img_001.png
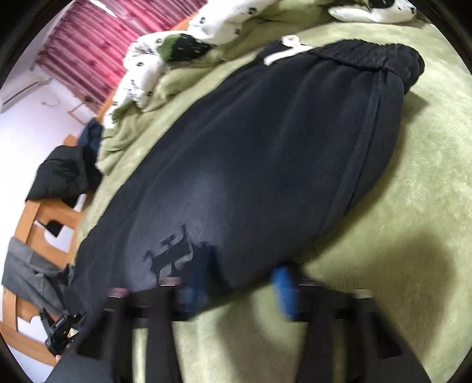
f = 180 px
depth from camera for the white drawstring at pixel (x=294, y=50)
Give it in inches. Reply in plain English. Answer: Its depth is about 6.1 inches.
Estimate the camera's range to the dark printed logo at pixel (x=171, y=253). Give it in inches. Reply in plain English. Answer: Roughly 5.4 inches from the viewpoint.
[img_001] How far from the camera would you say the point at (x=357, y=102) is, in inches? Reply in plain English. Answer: About 3.2 inches from the camera.
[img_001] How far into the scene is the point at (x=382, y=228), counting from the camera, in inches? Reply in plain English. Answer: Somewhere near 3.0 inches.
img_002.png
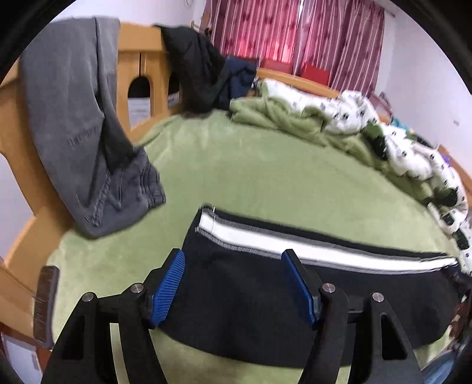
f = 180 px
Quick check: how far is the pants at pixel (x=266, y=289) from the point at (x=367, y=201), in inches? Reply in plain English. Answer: Best guess: 17.6 inches.
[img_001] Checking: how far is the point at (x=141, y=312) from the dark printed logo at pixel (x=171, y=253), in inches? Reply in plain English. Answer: They're about 3.0 inches apart.
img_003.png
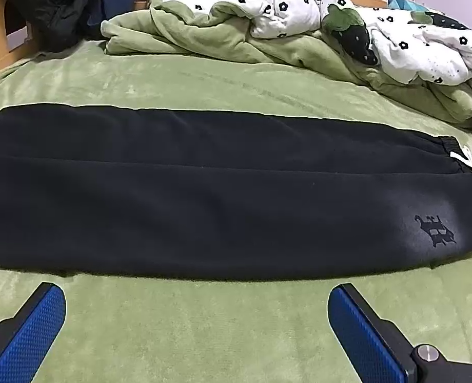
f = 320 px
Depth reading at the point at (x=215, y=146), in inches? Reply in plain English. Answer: Somewhere near 18.4 inches.
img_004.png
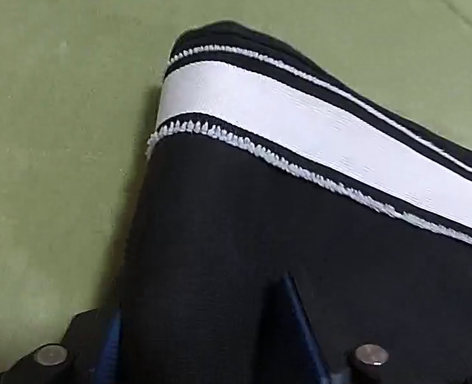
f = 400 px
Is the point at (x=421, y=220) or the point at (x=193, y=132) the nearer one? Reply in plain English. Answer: Closer: the point at (x=193, y=132)
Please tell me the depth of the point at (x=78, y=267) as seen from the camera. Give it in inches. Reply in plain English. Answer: I'd say 5.0 inches.
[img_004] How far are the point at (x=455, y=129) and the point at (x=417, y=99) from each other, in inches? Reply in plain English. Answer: They're about 1.5 inches apart.
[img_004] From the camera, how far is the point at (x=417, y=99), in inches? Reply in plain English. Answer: The depth is 10.3 inches.
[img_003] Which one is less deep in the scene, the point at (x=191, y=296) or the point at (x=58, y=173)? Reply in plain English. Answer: The point at (x=191, y=296) is the nearer one.
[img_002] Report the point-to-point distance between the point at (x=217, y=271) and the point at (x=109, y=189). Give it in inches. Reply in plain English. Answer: It's about 10.8 inches.
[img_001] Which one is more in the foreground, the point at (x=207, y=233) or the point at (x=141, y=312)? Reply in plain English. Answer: The point at (x=141, y=312) is closer to the camera.
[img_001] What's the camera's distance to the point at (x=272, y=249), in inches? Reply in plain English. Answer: It's about 3.8 inches away.
